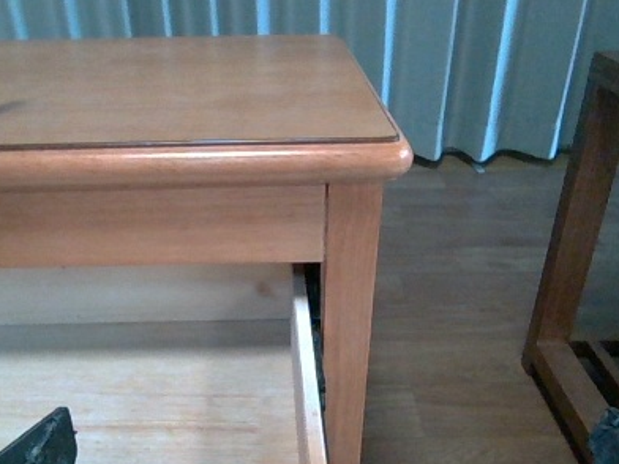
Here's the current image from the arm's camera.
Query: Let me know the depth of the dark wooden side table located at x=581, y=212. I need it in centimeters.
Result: That's 83.2 cm.
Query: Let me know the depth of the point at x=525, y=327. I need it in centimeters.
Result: That's 105.4 cm.
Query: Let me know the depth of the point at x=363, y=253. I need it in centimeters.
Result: That's 44.5 cm.
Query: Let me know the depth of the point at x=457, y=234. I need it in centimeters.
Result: That's 135.1 cm.
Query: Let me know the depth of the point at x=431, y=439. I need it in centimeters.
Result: That's 82.8 cm.
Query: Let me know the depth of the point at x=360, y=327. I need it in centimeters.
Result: That's 47.4 cm.
